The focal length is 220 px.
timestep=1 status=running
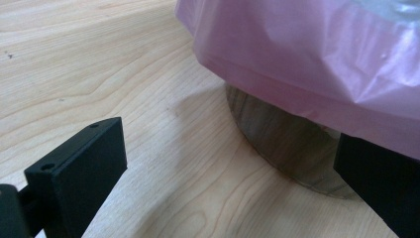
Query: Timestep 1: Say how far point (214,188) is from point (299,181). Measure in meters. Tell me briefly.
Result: Best guess: 0.057 m.
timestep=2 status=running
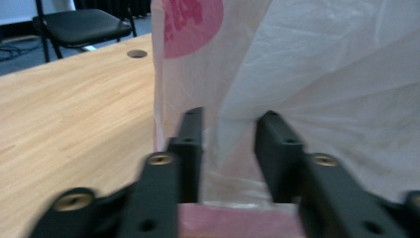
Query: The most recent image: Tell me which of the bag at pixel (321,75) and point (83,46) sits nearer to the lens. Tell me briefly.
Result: That's the bag at pixel (321,75).
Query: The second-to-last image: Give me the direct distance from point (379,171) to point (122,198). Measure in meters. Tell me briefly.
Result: Somewhere around 0.117 m.
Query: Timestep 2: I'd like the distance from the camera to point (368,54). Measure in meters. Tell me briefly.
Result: Close to 0.093 m.
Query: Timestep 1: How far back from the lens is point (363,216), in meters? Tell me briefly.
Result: Roughly 0.133 m from the viewpoint.
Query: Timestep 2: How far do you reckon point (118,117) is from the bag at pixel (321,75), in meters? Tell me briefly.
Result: Estimated: 0.333 m.
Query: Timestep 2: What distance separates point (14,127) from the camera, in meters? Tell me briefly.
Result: Estimated at 0.316 m.
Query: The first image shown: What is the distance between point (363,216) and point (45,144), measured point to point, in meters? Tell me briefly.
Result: It's about 0.202 m.
